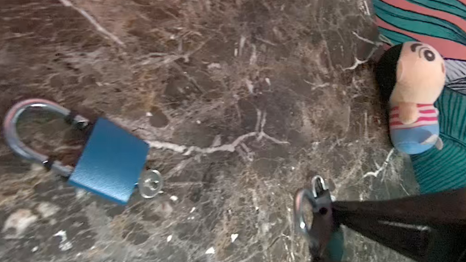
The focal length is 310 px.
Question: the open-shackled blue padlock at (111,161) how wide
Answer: 42 mm

